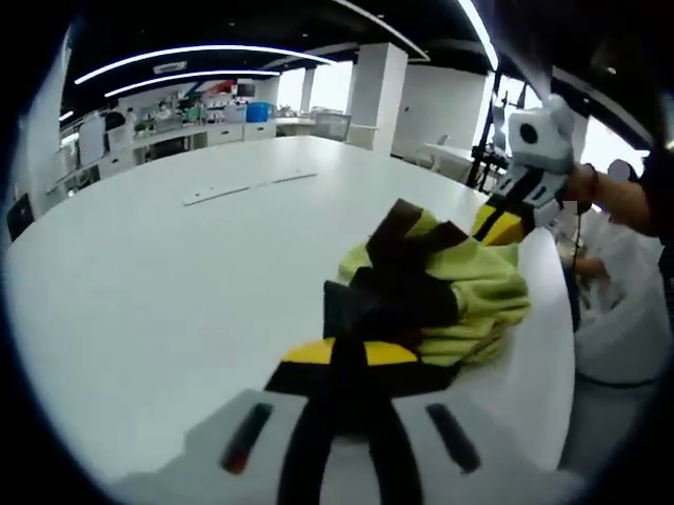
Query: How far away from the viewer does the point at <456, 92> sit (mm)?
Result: 3492
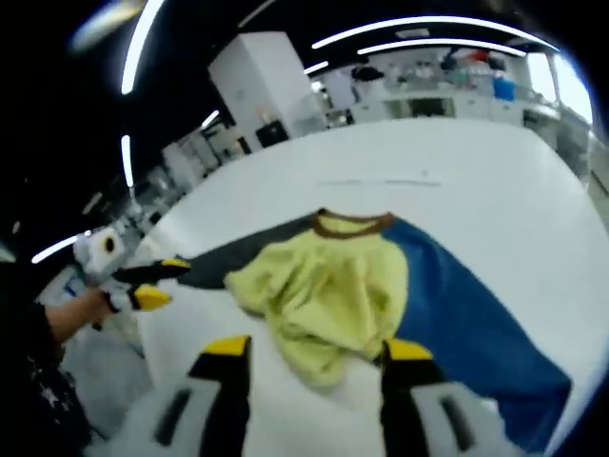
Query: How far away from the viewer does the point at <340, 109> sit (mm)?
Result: 1999
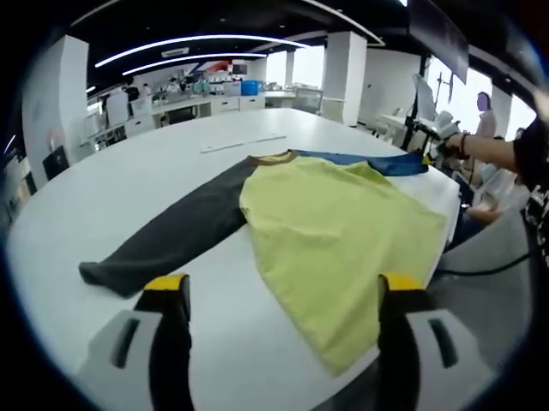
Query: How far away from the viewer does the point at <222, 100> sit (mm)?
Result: 2073
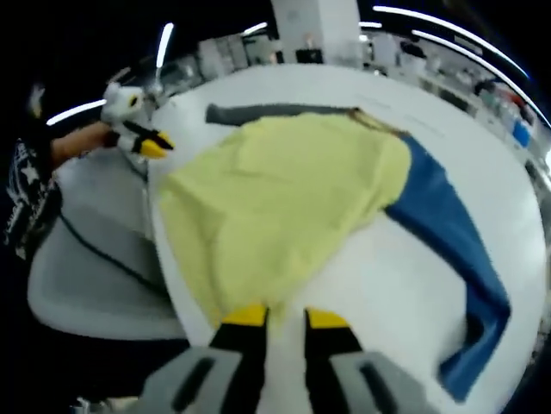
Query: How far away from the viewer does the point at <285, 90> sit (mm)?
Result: 495
